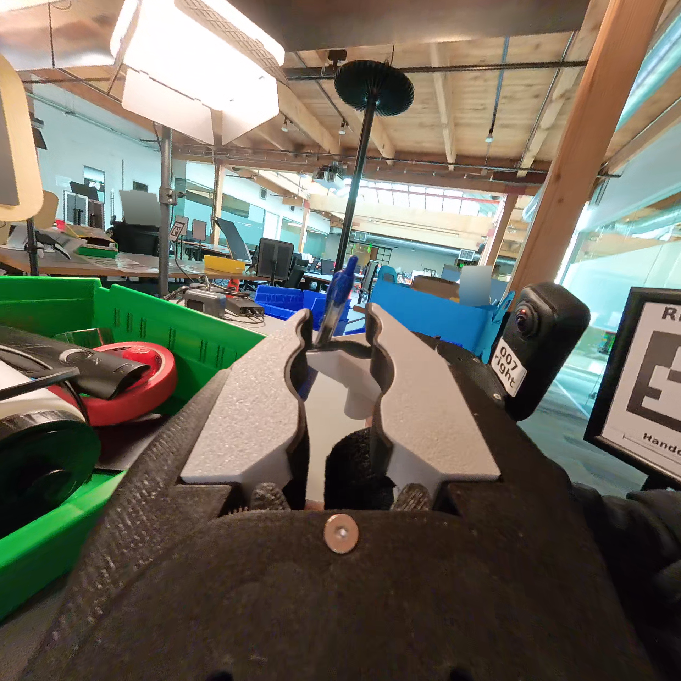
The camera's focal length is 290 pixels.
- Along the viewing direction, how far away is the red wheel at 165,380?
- 273 mm
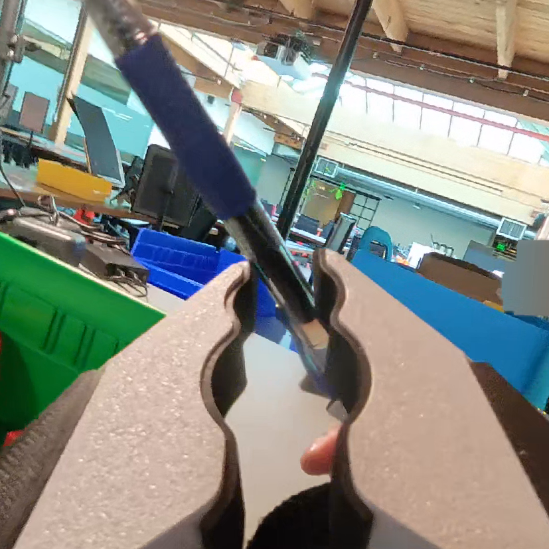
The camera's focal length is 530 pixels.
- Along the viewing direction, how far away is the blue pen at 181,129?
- 114 mm
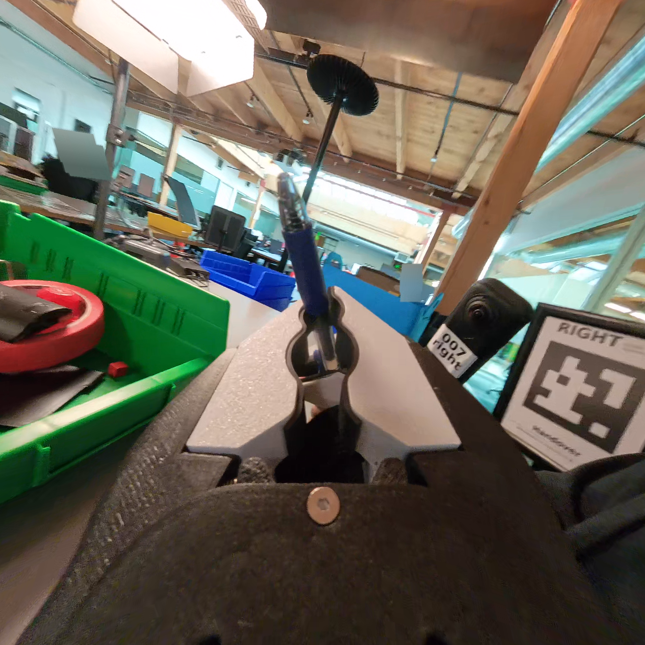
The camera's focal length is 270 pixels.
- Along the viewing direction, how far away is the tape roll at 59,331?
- 212 mm
